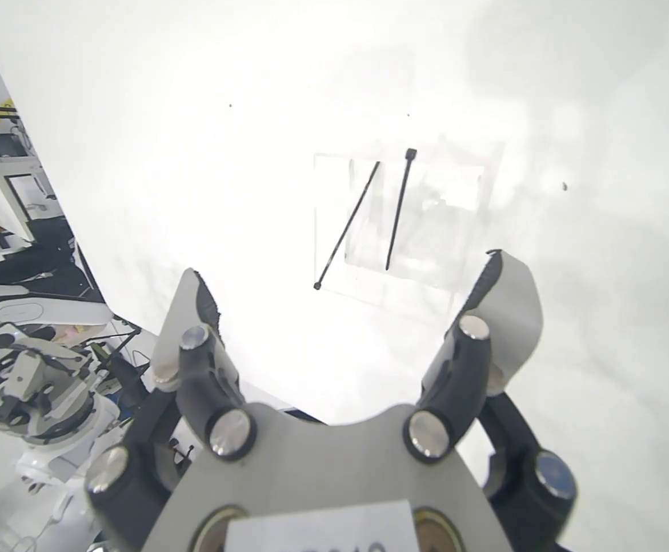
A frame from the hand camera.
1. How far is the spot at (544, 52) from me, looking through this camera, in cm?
Depth: 10.2 cm.
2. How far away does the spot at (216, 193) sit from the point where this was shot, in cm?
Looks like 27.9 cm.
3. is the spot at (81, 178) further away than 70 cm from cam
nope
